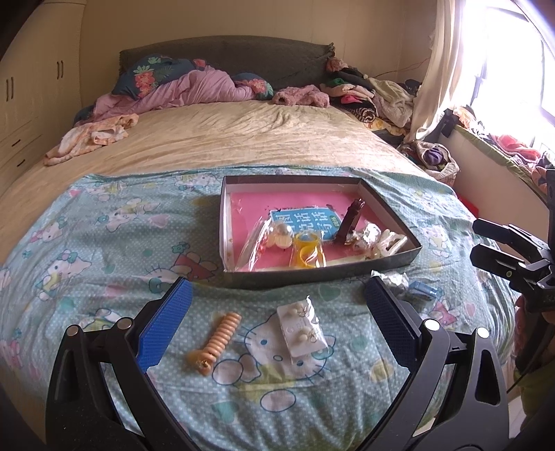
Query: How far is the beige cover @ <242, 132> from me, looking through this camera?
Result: The distance from the camera to the beige cover @ <242, 132> is 734 millimetres.
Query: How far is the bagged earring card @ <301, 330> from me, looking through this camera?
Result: The distance from the camera to the bagged earring card @ <301, 330> is 206 millimetres.
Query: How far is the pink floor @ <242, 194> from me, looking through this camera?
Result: The distance from the camera to the pink floor @ <242, 194> is 406 millimetres.
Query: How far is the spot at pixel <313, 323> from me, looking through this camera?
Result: The distance from the camera to the spot at pixel <313, 323> is 213 millimetres.
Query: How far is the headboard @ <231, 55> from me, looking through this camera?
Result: The distance from the camera to the headboard @ <231, 55> is 1485 millimetres.
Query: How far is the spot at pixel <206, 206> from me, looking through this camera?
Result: The distance from the camera to the spot at pixel <206, 206> is 365 millimetres.
